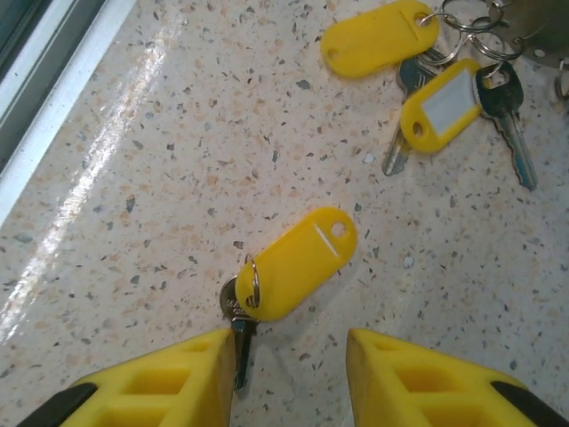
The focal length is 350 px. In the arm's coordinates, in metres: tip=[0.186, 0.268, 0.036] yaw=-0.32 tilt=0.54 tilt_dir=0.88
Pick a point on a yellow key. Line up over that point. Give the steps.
Yellow key: pixel (303, 258)
Going straight down, the gripper lands at: (275, 323)
Offset right in the image ~ 0.010 m
Offset up in the image ~ 0.021 m
Image right, in the arm's axes = (cos(yaw), sin(yaw)) = (cos(-0.32), sin(-0.32)) = (0.949, -0.315)
Image up, in the arm's axes = (-sin(yaw), cos(yaw)) = (0.315, 0.949)
Move = offset right * image right + offset up * image up = 0.010 * (0.949, -0.315) + 0.021 * (0.315, 0.949) = (0.016, 0.017) m
New position = tip + move = (0.186, 0.268) + (0.016, 0.017) = (0.202, 0.285) m
Length of the move = sqrt(0.016**2 + 0.017**2) = 0.023 m
Lined up before the move (within 0.02 m)? 0.023 >= 0.02, so no
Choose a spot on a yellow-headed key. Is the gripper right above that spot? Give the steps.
Yellow-headed key: pixel (443, 107)
Going straight down, the gripper lands at: (275, 323)
Offset right in the image ~ 0.065 m
Offset up in the image ~ 0.077 m
Image right, in the arm's axes = (cos(yaw), sin(yaw)) = (cos(-0.32), sin(-0.32)) = (0.949, -0.315)
Image up, in the arm's axes = (-sin(yaw), cos(yaw)) = (0.315, 0.949)
Move = offset right * image right + offset up * image up = 0.065 * (0.949, -0.315) + 0.077 * (0.315, 0.949) = (0.086, 0.053) m
New position = tip + move = (0.186, 0.268) + (0.086, 0.053) = (0.272, 0.321) m
Length of the move = sqrt(0.086**2 + 0.053**2) = 0.101 m
Lined up (within 0.02 m)? 0.101 >= 0.02, so no
